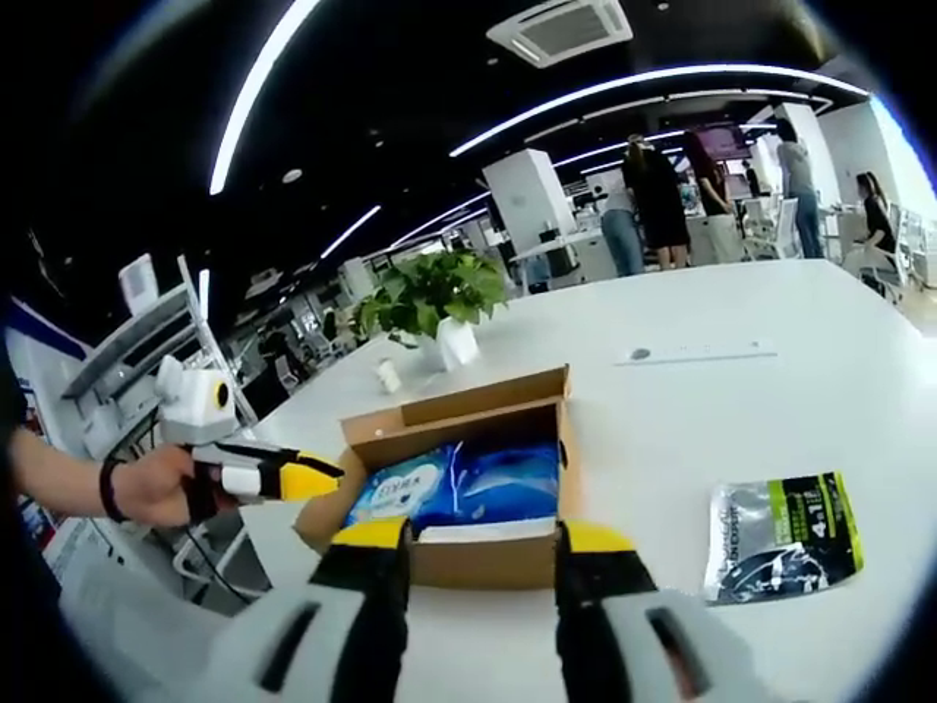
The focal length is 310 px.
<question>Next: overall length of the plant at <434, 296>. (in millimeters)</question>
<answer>387 mm.</answer>
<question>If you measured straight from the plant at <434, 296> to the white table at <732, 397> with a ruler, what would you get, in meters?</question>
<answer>0.600 m.</answer>
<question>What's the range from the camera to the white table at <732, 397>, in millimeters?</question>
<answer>294 mm.</answer>
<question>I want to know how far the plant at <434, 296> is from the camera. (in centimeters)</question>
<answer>66.6 cm.</answer>
